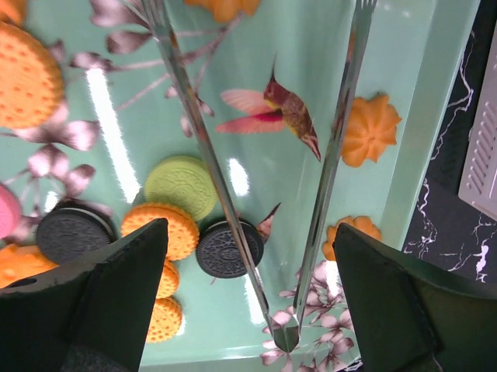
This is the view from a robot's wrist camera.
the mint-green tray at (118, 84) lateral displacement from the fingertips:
left 68 mm
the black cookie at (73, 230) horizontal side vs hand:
left
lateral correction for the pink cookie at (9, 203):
left
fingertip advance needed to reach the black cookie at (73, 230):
18 mm
